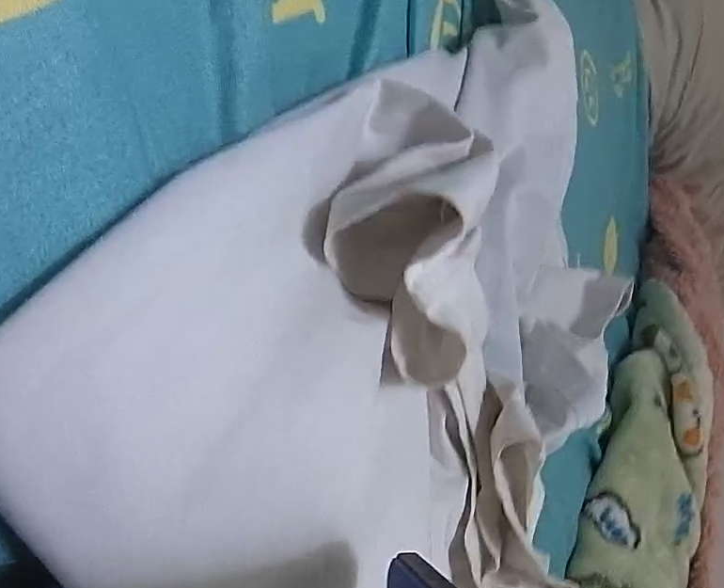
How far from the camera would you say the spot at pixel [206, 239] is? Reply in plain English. I'd say 169 mm.
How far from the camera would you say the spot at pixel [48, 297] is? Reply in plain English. I'd say 136 mm.
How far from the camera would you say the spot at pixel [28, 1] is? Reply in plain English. I'd say 140 mm.
